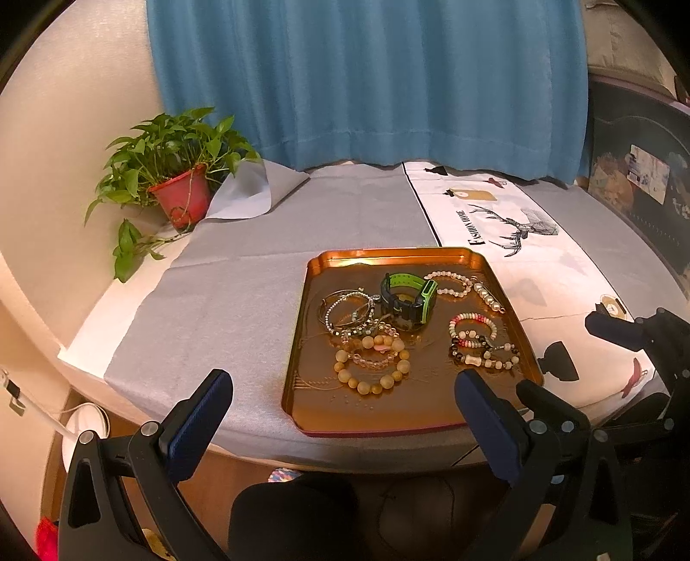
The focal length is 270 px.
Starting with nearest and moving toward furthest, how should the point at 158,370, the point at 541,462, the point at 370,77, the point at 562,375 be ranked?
the point at 541,462 < the point at 562,375 < the point at 158,370 < the point at 370,77

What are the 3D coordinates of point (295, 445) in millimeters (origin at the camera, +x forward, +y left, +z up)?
(238, 49, -157)

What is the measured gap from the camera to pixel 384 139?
1.989ft

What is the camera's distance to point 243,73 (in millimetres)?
470

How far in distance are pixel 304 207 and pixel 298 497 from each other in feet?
1.718

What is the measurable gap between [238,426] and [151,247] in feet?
1.780

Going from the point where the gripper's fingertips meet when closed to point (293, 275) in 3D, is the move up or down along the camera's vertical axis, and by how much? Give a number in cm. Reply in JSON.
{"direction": "up", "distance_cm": 5.9}

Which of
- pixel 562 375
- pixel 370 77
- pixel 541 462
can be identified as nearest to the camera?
pixel 541 462

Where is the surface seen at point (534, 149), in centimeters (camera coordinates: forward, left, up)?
(49.7, -51.4, 38.3)

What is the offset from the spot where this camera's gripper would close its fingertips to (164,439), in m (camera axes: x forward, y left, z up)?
(-0.071, 0.055, -0.011)

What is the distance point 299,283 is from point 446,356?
21.5 centimetres

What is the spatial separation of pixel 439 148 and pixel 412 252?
0.449 m

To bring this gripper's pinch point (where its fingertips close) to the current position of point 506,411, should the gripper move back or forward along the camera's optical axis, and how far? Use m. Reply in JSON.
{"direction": "back", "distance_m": 0.059}

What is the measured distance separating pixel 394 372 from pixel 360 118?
649 millimetres

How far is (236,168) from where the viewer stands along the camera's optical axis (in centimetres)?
49.7

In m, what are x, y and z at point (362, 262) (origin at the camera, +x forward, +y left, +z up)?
(0.384, -0.029, 0.044)

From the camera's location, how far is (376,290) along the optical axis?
34.0 cm

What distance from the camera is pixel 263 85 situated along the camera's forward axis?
0.509 m

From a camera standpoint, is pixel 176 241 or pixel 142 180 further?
pixel 176 241

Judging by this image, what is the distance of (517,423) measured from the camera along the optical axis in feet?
0.209

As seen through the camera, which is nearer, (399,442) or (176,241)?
(399,442)

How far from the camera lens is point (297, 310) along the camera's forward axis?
302 millimetres

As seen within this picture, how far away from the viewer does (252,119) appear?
565 millimetres

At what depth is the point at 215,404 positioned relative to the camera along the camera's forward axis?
8.9 cm

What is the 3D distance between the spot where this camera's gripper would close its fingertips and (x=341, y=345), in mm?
152

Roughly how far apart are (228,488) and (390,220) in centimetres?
87.1

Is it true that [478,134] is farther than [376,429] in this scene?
Yes
